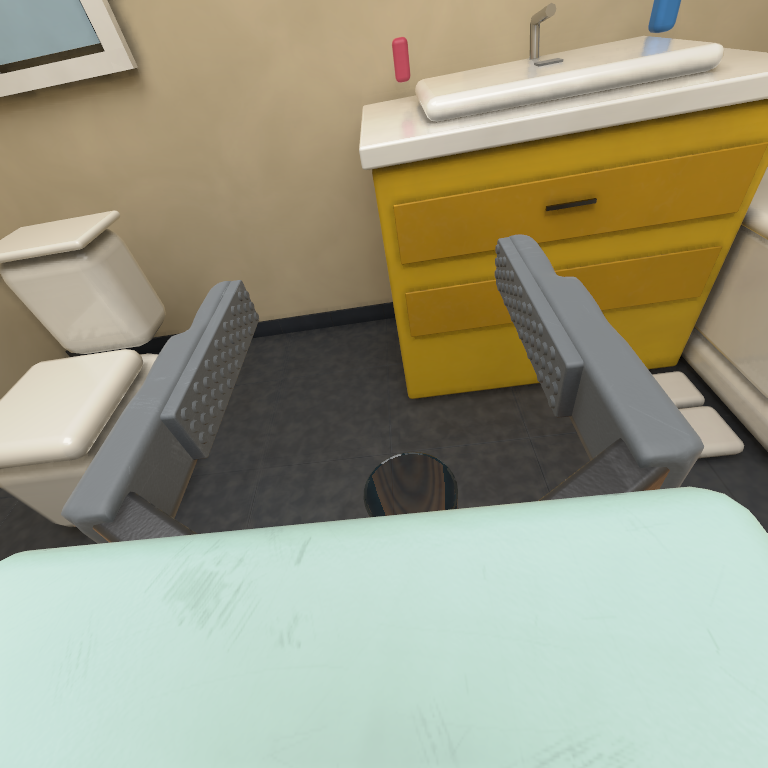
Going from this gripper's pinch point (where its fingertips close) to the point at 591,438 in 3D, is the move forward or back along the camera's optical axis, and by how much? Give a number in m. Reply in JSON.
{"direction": "back", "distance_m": 0.052}

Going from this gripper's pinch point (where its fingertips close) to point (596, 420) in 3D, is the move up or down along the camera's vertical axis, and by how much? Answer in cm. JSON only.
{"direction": "down", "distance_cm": 4.1}

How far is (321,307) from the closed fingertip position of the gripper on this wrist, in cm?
178.1

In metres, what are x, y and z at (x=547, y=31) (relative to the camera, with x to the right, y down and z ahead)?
(0.497, -1.071, 1.211)

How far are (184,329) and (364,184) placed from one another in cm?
110.1

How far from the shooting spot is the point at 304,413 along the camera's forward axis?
4.994 feet

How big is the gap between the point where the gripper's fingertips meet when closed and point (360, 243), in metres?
1.620

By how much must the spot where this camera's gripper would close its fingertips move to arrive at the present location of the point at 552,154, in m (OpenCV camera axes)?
(0.397, -0.501, 0.799)

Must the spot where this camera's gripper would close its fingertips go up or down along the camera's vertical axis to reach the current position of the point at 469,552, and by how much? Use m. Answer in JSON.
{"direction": "down", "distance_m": 0.050}

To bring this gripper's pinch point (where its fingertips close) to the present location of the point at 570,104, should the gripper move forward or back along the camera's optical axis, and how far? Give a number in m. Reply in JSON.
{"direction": "forward", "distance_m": 0.748}

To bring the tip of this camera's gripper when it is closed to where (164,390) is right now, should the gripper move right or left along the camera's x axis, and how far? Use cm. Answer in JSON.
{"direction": "left", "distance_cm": 4.5}

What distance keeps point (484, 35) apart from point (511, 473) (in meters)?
1.333

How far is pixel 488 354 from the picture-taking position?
1.338m

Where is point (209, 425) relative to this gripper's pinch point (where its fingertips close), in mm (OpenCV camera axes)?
(-39, 44, -32)

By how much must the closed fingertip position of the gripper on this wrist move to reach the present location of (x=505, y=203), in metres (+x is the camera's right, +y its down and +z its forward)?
(0.307, -0.415, 0.860)

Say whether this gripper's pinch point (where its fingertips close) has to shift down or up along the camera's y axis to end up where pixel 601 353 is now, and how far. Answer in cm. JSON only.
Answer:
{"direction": "down", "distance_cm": 2.8}

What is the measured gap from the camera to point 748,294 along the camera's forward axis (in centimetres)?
108.7

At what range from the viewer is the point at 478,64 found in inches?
49.65

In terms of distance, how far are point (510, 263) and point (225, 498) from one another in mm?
1369

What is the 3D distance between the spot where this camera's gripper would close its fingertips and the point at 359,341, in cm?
168.0
